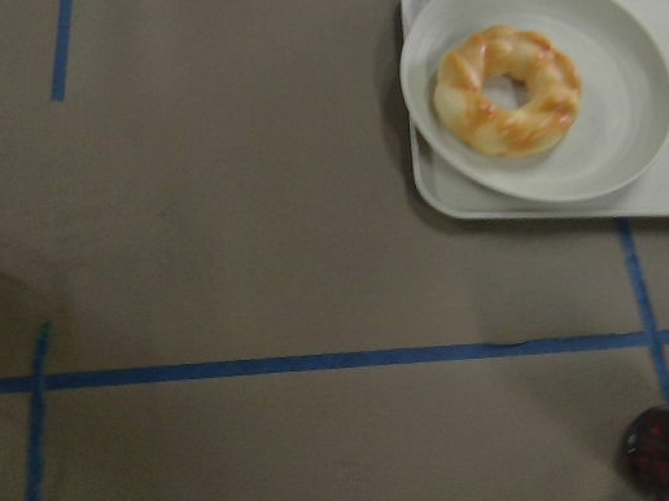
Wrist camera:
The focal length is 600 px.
[request] Looking at this photo, would you say the surface at (329, 473) is nearer to the camera than the surface at (240, 126)? Return a boolean.
[reply] true
[request] Checking: how far is the surface at (281, 271) from my camera right now in cm? No need to be exact.
[reply] 41
[request] Need depth of the surface at (397, 189) from the camera. Give it in cm. No need to be exact.
[reply] 43
[request] Is the camera more than 55 cm away from the surface at (367, 255)? Return a boolean.
[reply] false
